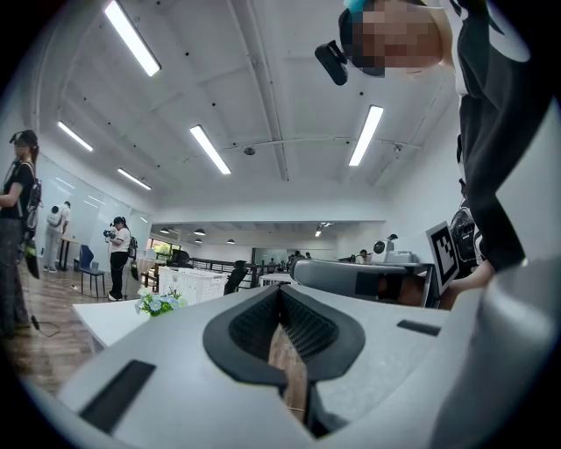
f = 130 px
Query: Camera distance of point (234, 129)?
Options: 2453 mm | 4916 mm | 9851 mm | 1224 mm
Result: 2453 mm
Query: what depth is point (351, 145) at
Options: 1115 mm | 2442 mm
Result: 2442 mm
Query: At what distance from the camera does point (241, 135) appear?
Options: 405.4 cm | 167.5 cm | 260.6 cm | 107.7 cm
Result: 260.6 cm
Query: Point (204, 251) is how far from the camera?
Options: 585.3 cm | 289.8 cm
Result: 585.3 cm
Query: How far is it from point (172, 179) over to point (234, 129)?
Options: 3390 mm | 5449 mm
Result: 3390 mm
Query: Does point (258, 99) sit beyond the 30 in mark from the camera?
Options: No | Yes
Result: Yes
